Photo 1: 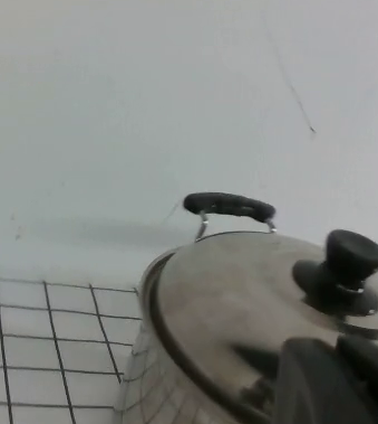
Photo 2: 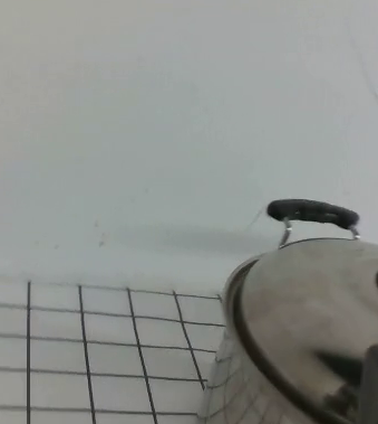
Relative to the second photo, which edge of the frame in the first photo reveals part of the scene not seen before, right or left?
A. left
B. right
B

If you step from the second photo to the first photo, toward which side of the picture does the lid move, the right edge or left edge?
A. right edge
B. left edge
B

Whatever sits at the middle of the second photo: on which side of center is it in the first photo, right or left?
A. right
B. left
B

